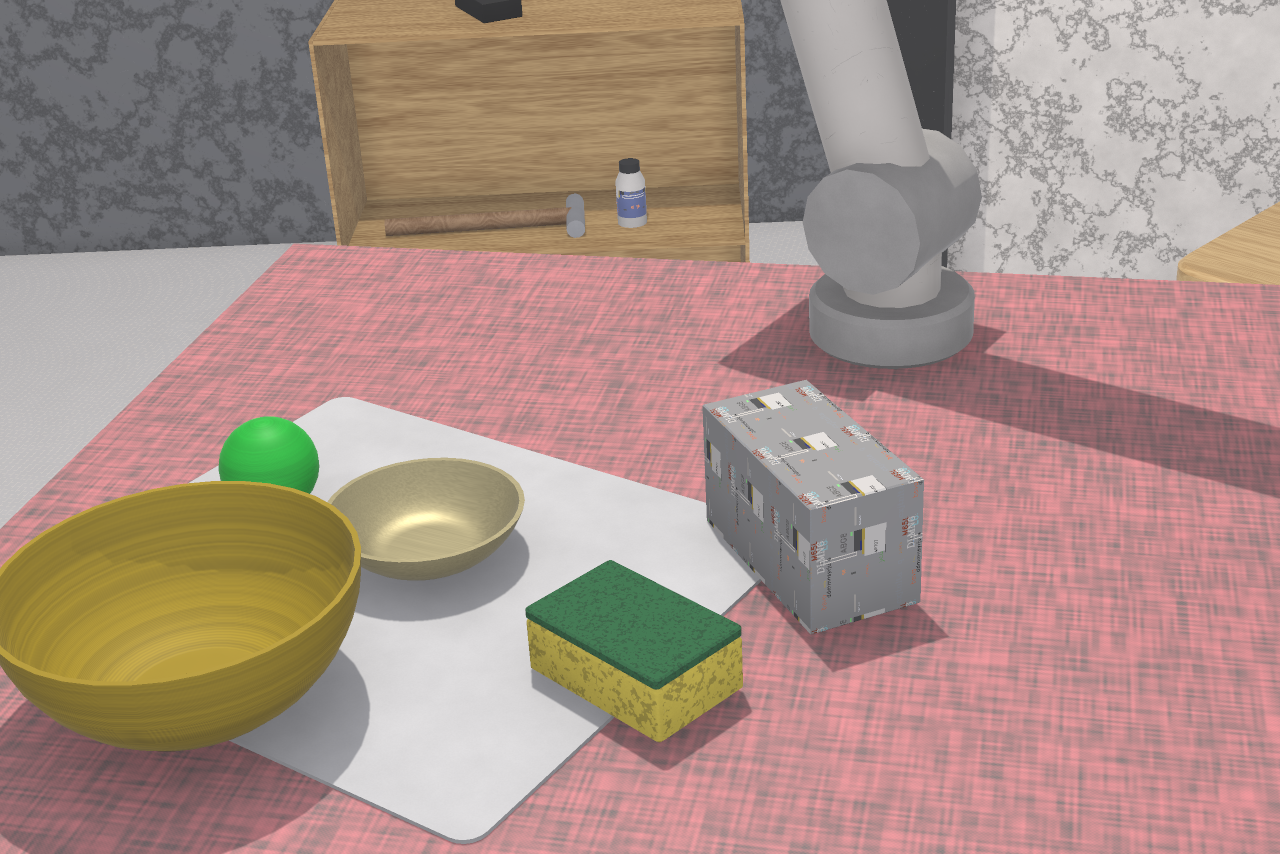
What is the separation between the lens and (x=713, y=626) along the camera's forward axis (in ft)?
2.731

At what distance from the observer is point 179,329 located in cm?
311.5

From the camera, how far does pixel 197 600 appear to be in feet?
2.986

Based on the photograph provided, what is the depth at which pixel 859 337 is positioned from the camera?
1.141 metres

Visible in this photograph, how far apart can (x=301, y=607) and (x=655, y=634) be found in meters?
0.191

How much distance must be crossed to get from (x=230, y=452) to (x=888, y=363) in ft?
1.393

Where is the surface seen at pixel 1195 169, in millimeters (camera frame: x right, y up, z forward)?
(786, 364, 2488)

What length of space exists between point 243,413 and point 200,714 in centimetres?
39.6

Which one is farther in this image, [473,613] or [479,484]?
[479,484]

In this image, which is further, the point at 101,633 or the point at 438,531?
the point at 438,531

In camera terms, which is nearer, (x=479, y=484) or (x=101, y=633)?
(x=101, y=633)

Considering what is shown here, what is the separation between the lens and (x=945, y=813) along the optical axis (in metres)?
0.766

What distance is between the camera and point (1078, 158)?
8.261 feet

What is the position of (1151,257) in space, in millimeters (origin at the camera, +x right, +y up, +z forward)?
(745, 247, 2563)

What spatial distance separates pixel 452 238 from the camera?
8.414 ft

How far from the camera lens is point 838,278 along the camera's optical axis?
3.749ft

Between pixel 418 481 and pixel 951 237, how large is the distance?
1.276ft
